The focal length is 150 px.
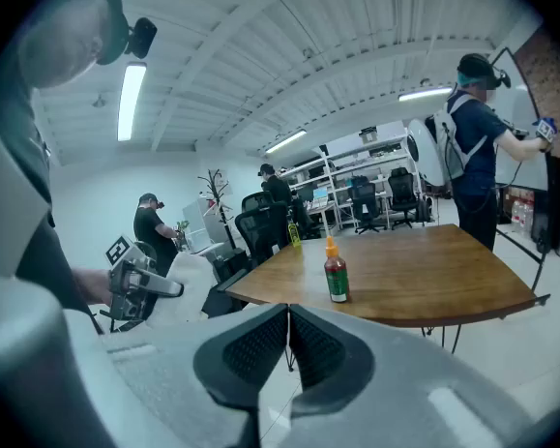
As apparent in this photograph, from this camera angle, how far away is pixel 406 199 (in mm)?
2341

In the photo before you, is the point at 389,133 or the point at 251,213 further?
the point at 389,133

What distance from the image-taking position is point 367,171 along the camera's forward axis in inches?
142.98

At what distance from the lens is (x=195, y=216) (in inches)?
91.14

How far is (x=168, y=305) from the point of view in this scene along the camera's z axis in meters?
0.186

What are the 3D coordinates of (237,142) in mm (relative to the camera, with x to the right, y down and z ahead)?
(-1129, -2137, 3540)

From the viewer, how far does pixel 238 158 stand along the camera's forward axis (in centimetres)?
373.9

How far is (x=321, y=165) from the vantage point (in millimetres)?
3815

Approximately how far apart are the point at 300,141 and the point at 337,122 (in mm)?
1207

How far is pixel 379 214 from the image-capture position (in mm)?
2358

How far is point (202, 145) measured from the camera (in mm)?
2943

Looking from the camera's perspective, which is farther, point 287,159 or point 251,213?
point 287,159

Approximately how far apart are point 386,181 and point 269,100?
3134 millimetres

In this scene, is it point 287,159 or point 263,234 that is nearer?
point 263,234

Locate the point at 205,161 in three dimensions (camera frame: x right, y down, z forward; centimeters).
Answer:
(-165.4, -139.9, 295.5)

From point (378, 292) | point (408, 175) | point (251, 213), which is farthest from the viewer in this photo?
point (408, 175)

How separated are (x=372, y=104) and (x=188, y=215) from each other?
4.715 meters

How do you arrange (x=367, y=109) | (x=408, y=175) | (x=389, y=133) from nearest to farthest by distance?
(x=408, y=175), (x=367, y=109), (x=389, y=133)

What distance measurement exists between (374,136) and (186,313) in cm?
394.8

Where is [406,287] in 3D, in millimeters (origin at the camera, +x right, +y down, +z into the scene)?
(336, 168, 290)

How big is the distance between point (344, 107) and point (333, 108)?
0.329m

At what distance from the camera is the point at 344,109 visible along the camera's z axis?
2931 millimetres

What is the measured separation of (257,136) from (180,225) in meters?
3.065
